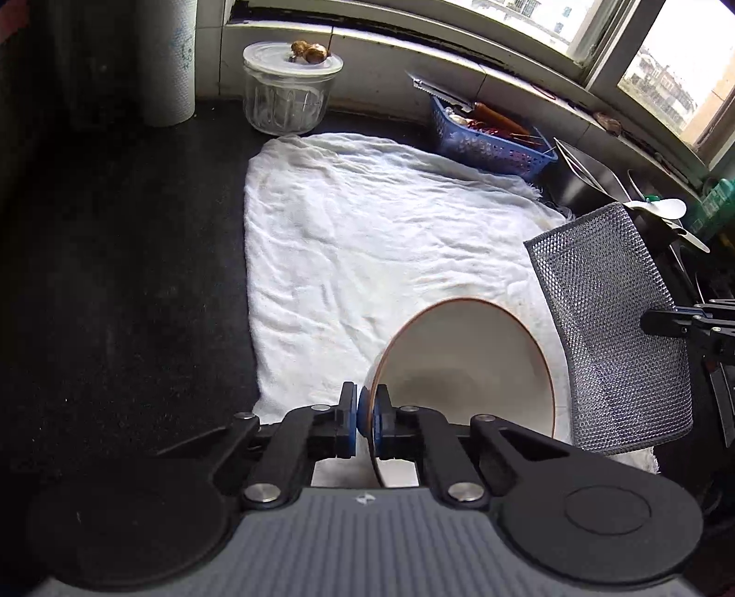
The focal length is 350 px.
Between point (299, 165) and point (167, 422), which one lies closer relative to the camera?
point (167, 422)

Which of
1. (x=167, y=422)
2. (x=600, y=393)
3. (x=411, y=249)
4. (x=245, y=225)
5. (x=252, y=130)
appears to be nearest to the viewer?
(x=167, y=422)

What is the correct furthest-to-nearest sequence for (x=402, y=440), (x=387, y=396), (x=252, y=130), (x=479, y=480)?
(x=252, y=130), (x=387, y=396), (x=402, y=440), (x=479, y=480)

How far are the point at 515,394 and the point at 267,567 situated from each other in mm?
151

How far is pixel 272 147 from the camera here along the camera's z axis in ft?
0.98

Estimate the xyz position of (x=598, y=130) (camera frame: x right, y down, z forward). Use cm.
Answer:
(36.6, -26.9, 41.1)

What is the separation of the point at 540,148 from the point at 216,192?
39.1 cm

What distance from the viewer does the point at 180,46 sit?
0.785 feet

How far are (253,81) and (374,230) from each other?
19.0 cm

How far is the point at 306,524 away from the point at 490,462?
0.155ft

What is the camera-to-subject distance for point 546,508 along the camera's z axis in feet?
0.16

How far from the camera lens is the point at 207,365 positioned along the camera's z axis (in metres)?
0.19

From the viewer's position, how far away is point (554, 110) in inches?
15.47

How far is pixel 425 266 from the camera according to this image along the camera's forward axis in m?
0.27

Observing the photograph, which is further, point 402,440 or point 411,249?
point 411,249

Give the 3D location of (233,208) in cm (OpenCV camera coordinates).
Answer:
(-10.9, -7.4, 26.0)

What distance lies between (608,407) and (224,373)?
257mm

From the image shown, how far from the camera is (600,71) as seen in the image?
0.37m

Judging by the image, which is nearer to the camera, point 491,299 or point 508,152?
point 491,299

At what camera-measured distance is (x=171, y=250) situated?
0.22 metres

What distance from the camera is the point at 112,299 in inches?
7.54

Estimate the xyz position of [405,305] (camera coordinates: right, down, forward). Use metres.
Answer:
(0.028, 0.005, 0.249)

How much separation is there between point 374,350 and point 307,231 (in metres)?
0.10
